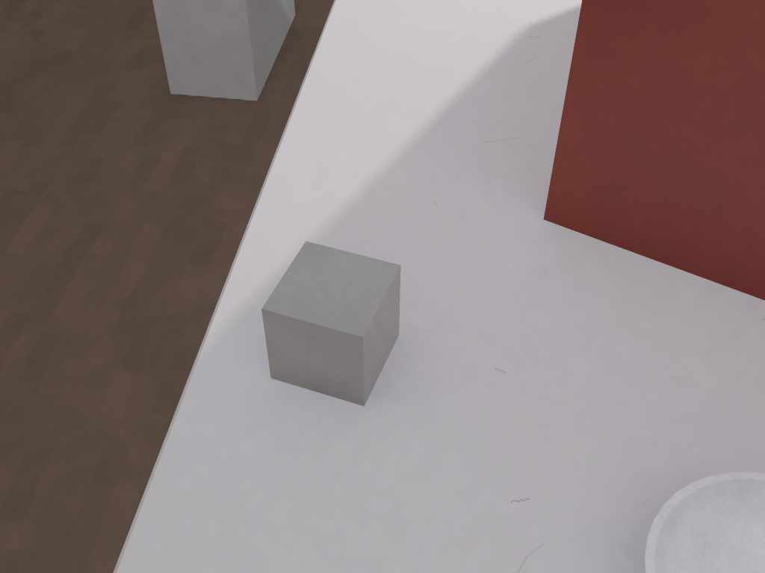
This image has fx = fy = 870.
(1) which one is more distant the cube at (x=332, y=321) or pixel (x=414, y=221)
Solution: pixel (x=414, y=221)
(2) Camera distance of pixel (x=760, y=553)? Give it in millimeters. A rough figure will do. Digits only.
Solution: 304
(3) Is pixel (x=262, y=289) further away from the camera than pixel (x=393, y=486)?
Solution: yes
(4) If I'm looking through this camera, how far away is pixel (x=196, y=431)? Give it in millimeters. A rough figure will do. Digits only.
Solution: 345
(5) Estimate the distance from the camera to pixel (x=703, y=195). Give it in millimeters. A rough figure will do. Digits only.
Solution: 382
(6) what depth is pixel (x=625, y=73) at
Give it in millimeters. A rough figure will do. Digits only.
Solution: 366
(7) distance from pixel (x=262, y=289) to the cube at (x=332, y=321)? Give it in millimeters. A rough figure will do. Digits only.
Solution: 82
